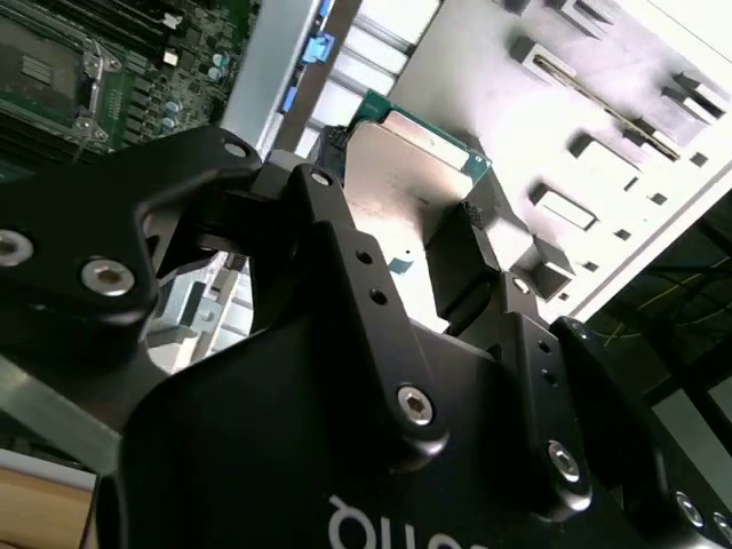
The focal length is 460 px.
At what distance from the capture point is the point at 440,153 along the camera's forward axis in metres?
0.145

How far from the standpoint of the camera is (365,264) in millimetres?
89

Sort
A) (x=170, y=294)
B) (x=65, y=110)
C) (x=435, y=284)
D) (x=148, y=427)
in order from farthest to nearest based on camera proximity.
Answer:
1. (x=65, y=110)
2. (x=170, y=294)
3. (x=435, y=284)
4. (x=148, y=427)

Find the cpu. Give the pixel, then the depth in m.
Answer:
(400, 183), 0.150 m

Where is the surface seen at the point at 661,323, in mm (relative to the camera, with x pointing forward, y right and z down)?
(1523, 1011, 171)

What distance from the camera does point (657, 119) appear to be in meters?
0.333

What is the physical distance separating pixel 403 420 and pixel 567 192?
35.5cm

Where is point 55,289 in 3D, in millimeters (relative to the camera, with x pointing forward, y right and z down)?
(59, -40, 2)

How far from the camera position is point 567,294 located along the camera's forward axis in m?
0.443

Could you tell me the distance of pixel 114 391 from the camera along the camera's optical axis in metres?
0.063

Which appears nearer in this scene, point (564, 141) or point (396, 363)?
point (396, 363)

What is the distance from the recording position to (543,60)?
0.289 metres

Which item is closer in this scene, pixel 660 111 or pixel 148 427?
pixel 148 427

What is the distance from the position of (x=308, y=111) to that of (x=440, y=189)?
0.205 meters

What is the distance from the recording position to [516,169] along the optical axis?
1.181 ft

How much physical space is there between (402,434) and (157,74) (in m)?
0.329

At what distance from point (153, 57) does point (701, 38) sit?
37.1cm

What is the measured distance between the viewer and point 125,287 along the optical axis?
2.54 inches
